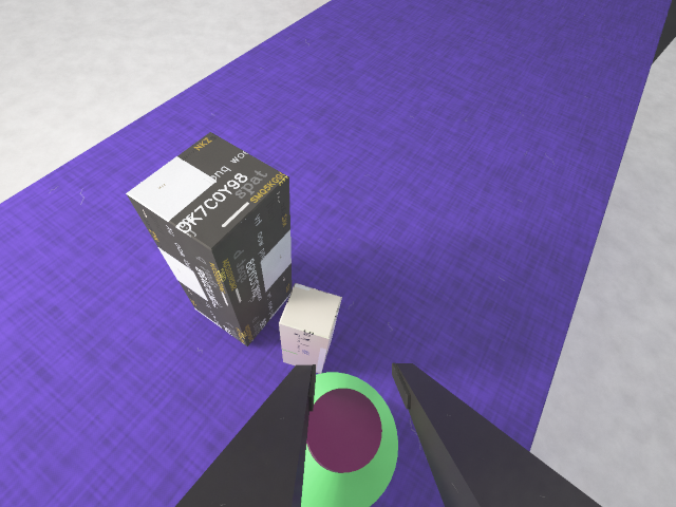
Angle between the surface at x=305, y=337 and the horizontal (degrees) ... 89 degrees
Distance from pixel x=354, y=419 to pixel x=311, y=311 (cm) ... 10 cm
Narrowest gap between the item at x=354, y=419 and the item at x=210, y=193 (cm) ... 7 cm
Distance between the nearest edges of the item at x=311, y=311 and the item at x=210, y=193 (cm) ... 2 cm
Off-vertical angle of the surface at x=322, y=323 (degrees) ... 90 degrees
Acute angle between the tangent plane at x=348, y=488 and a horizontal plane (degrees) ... 57 degrees
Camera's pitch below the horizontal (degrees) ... 58 degrees
